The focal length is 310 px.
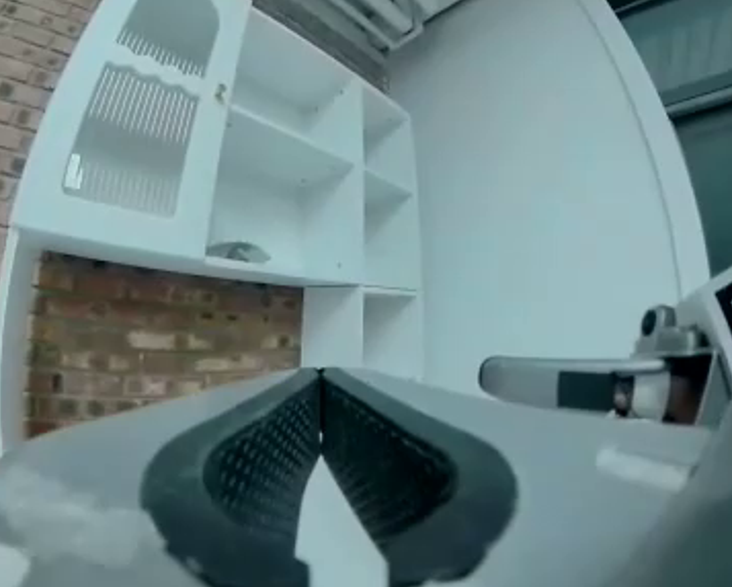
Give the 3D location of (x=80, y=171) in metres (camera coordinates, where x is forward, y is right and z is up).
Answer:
(0.307, -0.409, 0.154)

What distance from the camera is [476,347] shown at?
120.8 centimetres

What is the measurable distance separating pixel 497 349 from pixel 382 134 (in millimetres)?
910

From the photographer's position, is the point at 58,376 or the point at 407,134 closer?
the point at 58,376

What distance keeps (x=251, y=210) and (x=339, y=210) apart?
0.816 ft

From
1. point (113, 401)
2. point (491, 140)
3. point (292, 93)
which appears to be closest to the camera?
point (113, 401)

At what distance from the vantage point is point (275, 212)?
0.857 m

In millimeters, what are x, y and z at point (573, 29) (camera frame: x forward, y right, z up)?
(875, 908, 980)

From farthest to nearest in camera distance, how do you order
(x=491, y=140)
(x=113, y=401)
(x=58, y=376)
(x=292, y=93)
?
(x=491, y=140) → (x=292, y=93) → (x=113, y=401) → (x=58, y=376)

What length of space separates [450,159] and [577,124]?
0.536 meters

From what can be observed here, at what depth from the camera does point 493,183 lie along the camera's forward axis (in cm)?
116.2

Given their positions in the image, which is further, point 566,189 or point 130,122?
point 566,189

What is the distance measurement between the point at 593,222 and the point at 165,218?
3.985 ft

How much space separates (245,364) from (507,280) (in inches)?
36.88

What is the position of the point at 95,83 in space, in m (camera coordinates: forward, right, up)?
(0.291, -0.419, 0.307)

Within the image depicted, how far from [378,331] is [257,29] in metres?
0.995

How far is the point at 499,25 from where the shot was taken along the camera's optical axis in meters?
1.070

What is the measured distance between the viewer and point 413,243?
1.003m

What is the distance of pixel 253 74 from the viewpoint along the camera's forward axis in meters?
0.742

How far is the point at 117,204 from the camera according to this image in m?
0.358

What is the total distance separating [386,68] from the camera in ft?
4.910

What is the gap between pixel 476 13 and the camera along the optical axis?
3.698 feet

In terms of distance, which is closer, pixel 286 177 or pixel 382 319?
pixel 286 177
